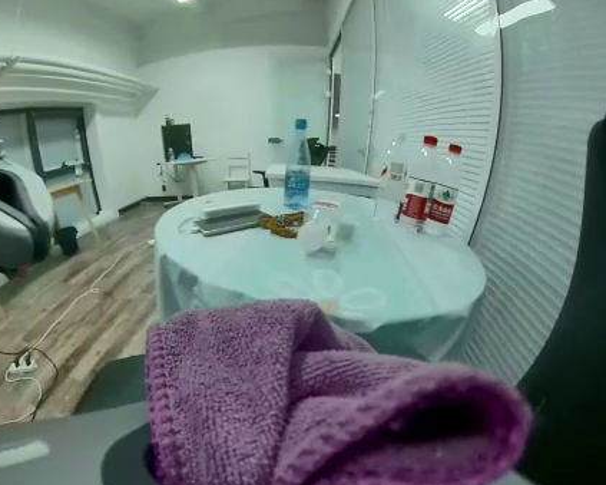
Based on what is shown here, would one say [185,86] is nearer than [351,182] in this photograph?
No

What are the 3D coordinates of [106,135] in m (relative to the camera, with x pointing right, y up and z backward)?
(-2.874, 1.829, -2.388)

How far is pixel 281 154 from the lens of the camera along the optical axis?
11.457 ft

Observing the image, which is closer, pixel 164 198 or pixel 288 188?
pixel 288 188

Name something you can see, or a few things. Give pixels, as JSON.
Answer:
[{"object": "cloth", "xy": [325, 412]}]

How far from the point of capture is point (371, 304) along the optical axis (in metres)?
0.252

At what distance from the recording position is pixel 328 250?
38.0cm

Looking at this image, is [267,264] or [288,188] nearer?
[267,264]

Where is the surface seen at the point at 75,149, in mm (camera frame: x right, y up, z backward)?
(-3228, 1588, -2057)

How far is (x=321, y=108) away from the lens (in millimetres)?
3272

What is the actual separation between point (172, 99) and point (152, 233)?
2.473 meters

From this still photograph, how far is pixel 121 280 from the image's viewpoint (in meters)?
1.346

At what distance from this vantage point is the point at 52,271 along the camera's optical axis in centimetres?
126.4

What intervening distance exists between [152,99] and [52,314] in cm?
376.7

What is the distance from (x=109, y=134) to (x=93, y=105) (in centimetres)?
52.6

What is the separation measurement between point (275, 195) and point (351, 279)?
1.770 feet

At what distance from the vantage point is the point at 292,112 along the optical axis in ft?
10.716

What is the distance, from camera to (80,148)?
7.085ft
